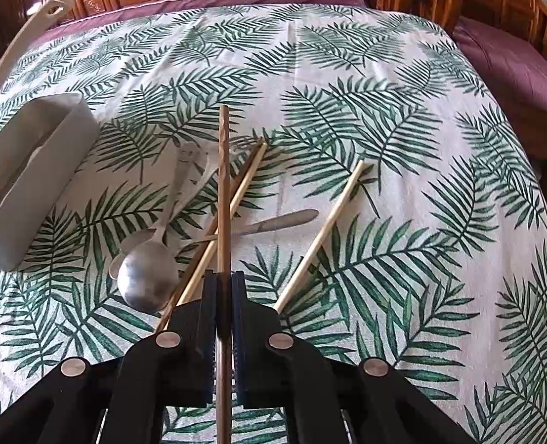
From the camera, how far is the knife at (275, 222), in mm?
229 millimeters from the camera.
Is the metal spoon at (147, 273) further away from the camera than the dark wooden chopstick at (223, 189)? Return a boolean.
True
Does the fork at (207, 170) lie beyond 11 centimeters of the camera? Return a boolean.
True
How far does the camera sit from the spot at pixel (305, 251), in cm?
Estimated at 21.7 centimeters.
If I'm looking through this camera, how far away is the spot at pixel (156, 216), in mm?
It's roughly 236 millimeters from the lens.
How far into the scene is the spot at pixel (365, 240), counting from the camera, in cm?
Maybe 22.0 centimeters.
